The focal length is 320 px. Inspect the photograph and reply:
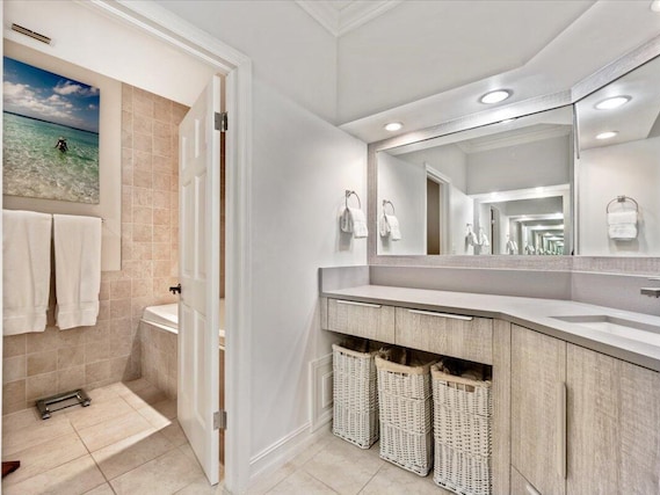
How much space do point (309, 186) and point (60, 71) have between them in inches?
87.1

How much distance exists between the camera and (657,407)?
0.81 m

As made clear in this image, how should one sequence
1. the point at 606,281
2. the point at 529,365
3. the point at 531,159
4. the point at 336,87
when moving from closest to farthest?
1. the point at 529,365
2. the point at 606,281
3. the point at 531,159
4. the point at 336,87

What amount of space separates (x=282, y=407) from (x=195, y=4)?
199cm

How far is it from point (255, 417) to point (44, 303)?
1.83 meters

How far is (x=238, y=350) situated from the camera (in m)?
1.52

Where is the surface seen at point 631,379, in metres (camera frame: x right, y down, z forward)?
(0.83, 0.36, 0.86)

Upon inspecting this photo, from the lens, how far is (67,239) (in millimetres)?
2385

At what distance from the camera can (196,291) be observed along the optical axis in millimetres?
1728

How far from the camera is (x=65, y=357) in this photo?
2.48 meters

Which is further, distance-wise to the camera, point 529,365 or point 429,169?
point 429,169

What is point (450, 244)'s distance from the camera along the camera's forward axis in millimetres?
2103

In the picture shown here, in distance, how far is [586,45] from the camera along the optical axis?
4.37ft

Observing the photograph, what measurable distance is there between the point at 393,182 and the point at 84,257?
244 cm

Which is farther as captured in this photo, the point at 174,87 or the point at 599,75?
the point at 174,87

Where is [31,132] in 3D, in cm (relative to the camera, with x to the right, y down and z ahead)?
(-214, -82, 229)

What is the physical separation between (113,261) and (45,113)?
3.94 feet

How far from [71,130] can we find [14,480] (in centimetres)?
229

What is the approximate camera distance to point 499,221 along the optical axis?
1927 millimetres

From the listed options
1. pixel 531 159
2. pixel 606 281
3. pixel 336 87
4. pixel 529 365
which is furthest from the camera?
pixel 336 87

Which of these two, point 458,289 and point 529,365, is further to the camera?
point 458,289

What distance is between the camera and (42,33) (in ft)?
4.93

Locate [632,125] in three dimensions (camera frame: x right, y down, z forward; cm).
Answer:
(137, -55, 143)
